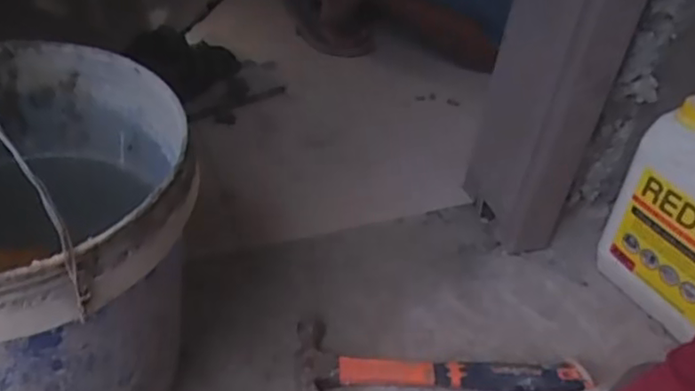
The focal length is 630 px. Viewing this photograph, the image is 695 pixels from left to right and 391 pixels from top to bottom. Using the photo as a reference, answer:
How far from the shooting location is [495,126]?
90.5cm

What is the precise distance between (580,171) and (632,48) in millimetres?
182

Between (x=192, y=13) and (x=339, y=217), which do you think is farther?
(x=192, y=13)

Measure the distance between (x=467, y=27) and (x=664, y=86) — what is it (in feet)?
1.928

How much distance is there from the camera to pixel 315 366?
0.707 metres

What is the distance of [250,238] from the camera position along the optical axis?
0.865 m

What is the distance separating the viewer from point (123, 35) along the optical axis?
1365 millimetres

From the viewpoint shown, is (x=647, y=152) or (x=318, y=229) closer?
(x=647, y=152)

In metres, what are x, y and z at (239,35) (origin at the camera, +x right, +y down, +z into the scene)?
(-0.211, -0.309, 1.201)

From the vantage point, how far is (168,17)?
1423 millimetres

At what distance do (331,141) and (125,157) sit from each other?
481mm

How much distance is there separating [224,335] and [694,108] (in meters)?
0.591

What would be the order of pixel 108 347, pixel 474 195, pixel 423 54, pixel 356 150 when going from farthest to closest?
pixel 423 54
pixel 356 150
pixel 474 195
pixel 108 347

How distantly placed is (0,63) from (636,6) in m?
0.651

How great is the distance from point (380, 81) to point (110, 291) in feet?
2.971

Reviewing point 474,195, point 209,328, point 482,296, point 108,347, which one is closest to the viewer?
point 108,347

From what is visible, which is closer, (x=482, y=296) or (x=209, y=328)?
(x=209, y=328)

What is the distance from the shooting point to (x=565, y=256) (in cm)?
91.3

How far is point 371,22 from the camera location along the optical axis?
4.253ft

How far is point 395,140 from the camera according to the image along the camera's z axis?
1.114 m

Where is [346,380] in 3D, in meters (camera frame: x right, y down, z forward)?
(-0.004, 0.205, 0.715)

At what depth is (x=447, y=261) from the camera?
0.899 meters

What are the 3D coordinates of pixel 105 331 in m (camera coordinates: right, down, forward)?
(-0.190, 0.105, 0.486)
